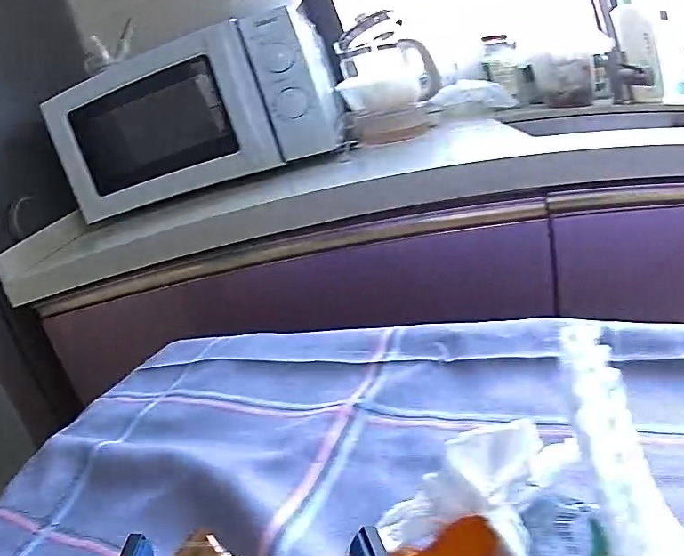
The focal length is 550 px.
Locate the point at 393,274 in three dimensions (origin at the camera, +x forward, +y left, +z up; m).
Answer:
(0.658, -0.062, 0.005)

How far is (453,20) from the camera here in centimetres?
114.4

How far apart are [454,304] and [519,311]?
8.3cm

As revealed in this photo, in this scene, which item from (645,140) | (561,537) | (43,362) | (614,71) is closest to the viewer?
(561,537)

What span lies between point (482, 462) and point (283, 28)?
0.739m

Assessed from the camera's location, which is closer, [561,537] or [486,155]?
[561,537]

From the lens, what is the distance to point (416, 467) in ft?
0.920

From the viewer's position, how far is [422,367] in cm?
36.8

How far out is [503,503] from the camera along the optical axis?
0.580 ft

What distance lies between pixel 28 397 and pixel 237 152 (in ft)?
1.633

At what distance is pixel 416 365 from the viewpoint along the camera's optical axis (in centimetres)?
37.3

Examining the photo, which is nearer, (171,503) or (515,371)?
(171,503)

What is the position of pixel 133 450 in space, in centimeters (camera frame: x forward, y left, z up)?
(33.3, 13.9, -11.3)

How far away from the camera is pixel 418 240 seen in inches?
25.22

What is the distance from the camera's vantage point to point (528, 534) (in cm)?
17.4

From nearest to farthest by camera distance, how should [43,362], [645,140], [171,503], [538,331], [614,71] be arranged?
[171,503], [538,331], [645,140], [43,362], [614,71]

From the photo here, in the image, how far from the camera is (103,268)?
69.5 cm

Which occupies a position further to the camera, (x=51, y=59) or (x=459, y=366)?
(x=51, y=59)

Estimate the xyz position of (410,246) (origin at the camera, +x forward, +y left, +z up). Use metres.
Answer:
(0.644, -0.081, 0.038)

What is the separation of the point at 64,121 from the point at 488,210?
68.7 cm

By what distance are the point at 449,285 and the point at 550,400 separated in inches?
13.96

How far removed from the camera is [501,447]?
0.608 ft

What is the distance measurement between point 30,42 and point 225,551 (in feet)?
3.538
